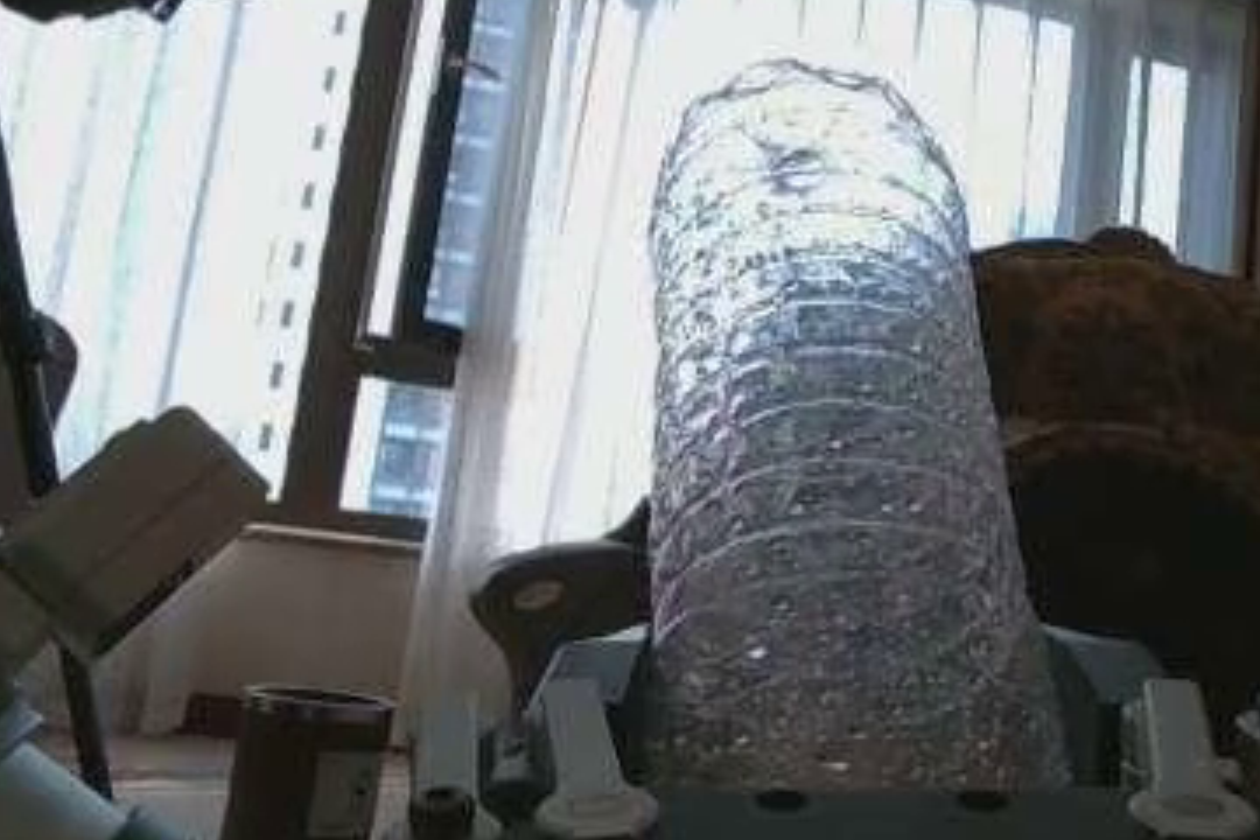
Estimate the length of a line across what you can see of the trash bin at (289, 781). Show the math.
Actual span ~ 18.7 cm
Endpoints: (234, 772), (375, 797)
Span in the image = sqrt((375 - 234)**2 + (797 - 772)**2) = 143 px
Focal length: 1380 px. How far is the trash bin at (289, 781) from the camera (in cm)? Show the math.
Depth = focal length * actual span / span in the image = 1380 * 18.7 / 143 = 180.5 cm
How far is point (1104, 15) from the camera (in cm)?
394.8
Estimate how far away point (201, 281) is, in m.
3.11
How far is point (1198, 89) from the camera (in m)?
3.98
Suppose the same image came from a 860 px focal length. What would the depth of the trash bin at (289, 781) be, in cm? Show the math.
Depth = focal length * actual span / span in the image = 860 * 18.7 / 143 = 112.5 cm
